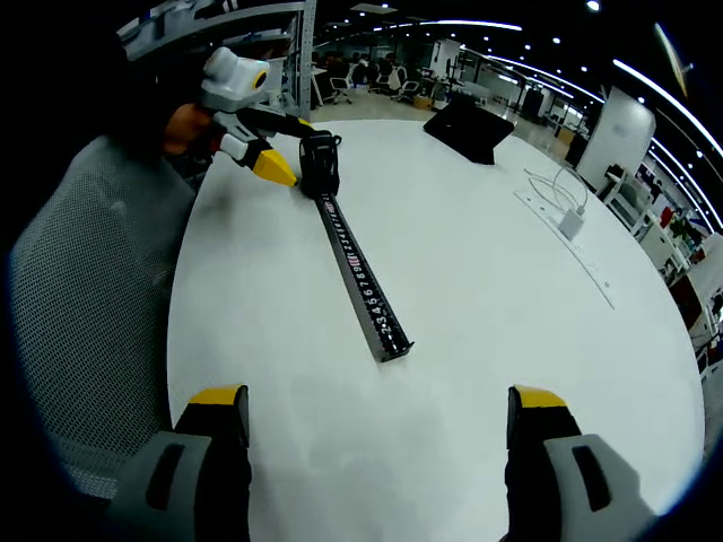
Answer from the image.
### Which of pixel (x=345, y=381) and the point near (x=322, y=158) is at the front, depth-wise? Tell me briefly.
Pixel (x=345, y=381).

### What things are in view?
Tape measure, grippers, white table, power strip, white cable, chairs, ceiling lights.

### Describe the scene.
A wide-angle view shows a white table in an office-like room with bright strip lights on a dark ceiling. Another gripper with yellow tips is at a black tape measure, whose blade is pulled out across the table. Chairs and desks are visible in the background.

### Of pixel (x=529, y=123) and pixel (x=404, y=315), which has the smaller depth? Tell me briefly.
Pixel (x=404, y=315) is closer to the camera.

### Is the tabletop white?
Yes, it's white.

